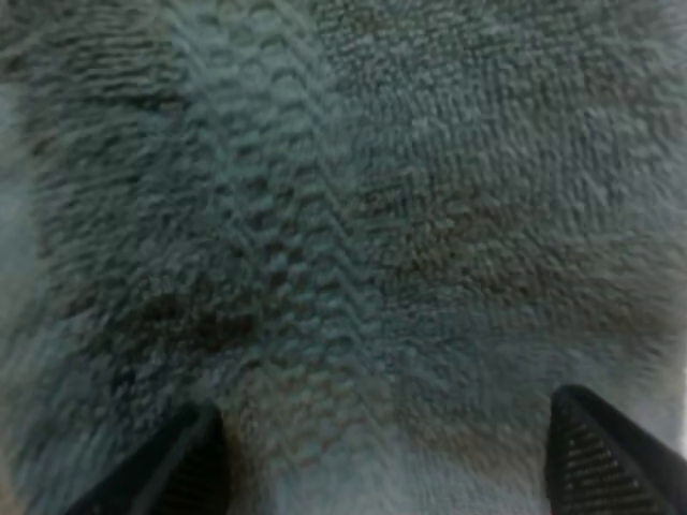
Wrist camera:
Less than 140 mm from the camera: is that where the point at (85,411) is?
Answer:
yes
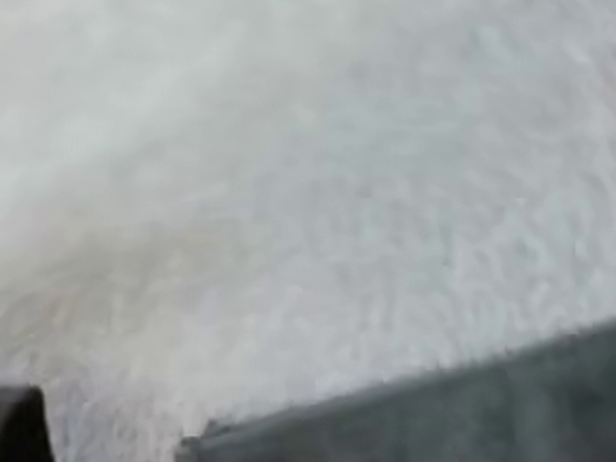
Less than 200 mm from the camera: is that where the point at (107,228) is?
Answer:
no
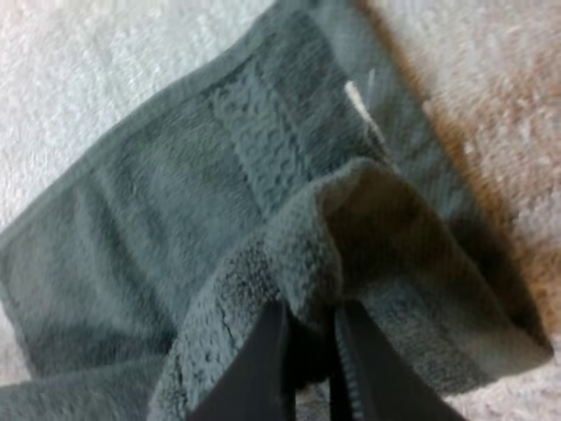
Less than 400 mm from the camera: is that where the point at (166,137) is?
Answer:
yes
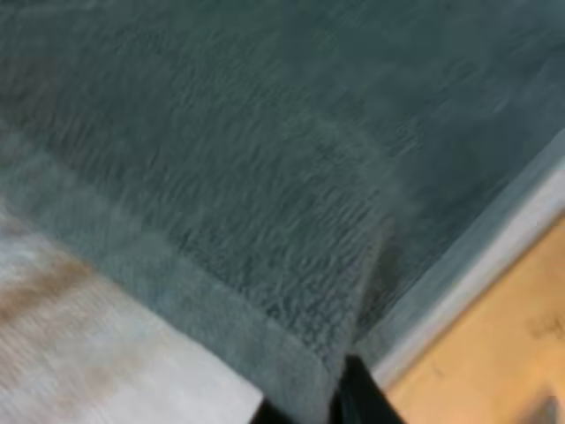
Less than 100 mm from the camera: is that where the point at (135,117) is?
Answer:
no
